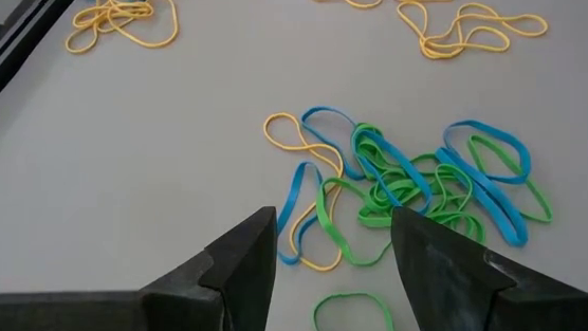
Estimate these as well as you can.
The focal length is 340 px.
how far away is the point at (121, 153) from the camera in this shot Roughly 27.7 centimeters
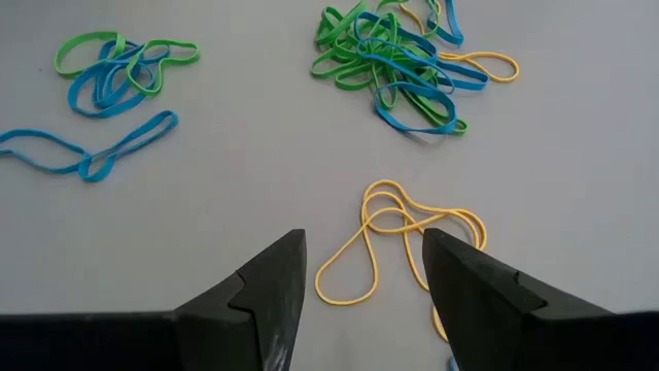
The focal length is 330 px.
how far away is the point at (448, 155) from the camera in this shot Roughly 24.6 centimeters
